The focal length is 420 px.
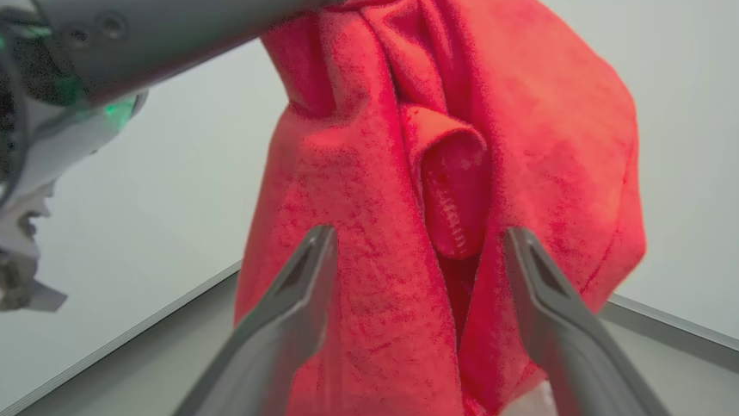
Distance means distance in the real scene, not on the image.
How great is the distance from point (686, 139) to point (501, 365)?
1.758ft

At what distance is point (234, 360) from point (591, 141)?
0.10m

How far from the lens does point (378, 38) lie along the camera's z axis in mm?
111

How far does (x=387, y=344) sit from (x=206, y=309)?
76.0 cm

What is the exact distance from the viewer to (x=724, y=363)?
615 millimetres

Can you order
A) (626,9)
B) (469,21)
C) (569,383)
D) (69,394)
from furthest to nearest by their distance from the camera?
(69,394)
(626,9)
(469,21)
(569,383)

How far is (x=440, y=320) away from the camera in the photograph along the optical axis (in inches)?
4.72

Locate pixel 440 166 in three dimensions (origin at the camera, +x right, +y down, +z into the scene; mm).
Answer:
(20, -11, 116)

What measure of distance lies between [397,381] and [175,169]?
60.1cm

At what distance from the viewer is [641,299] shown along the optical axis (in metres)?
0.63

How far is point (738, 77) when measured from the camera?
43.6cm

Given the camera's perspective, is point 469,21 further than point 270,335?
Yes

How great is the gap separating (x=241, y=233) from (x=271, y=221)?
664mm

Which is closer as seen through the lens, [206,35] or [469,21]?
[206,35]

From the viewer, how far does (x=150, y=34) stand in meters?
0.08

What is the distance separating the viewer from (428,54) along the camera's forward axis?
115 millimetres

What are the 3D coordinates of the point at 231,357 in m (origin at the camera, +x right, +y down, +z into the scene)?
(-0.023, 0.025, 0.073)

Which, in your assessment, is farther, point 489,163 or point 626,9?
point 626,9

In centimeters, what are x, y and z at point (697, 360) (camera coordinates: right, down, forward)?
(52.2, 24.4, 62.4)

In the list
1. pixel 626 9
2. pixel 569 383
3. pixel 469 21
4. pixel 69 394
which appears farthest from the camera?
pixel 69 394

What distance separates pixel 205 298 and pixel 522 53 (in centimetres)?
82.1

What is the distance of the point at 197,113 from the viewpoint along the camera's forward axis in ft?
2.08

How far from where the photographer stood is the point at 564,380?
69 millimetres
